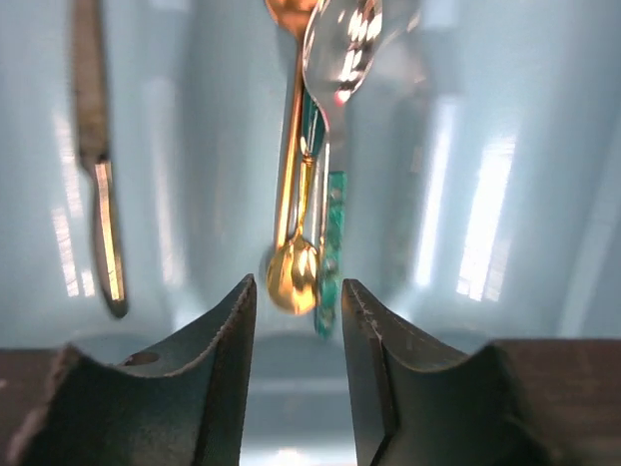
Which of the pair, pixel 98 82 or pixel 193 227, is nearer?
pixel 98 82

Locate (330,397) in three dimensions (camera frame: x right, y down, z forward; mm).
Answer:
(12, 99, 234)

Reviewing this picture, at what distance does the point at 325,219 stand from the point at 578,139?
15.8cm

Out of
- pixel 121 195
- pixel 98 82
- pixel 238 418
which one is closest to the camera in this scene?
pixel 238 418

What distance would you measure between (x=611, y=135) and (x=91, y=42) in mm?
283

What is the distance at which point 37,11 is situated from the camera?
0.193 meters

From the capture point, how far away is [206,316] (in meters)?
0.104

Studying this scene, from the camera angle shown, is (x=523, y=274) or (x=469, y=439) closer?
(x=469, y=439)

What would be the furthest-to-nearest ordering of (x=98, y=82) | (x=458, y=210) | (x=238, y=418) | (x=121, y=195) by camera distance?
(x=458, y=210) > (x=121, y=195) > (x=98, y=82) > (x=238, y=418)

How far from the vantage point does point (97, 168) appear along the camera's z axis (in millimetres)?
226

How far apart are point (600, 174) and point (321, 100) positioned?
0.542 feet

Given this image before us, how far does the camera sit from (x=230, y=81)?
0.215 m

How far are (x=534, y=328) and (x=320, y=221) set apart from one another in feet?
0.546

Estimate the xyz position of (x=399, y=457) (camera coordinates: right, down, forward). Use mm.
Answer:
(16, 40, 69)

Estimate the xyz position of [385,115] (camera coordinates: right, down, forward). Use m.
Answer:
(0.044, -0.069, 0.231)

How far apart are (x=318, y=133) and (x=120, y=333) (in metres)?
0.190

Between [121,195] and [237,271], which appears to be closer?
[121,195]

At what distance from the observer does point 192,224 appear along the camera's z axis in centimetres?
24.4

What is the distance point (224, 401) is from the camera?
0.083m

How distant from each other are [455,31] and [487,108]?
1.92 inches

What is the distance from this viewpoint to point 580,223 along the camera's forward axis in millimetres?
234

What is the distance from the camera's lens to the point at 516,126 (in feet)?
0.786

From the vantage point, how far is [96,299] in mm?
259
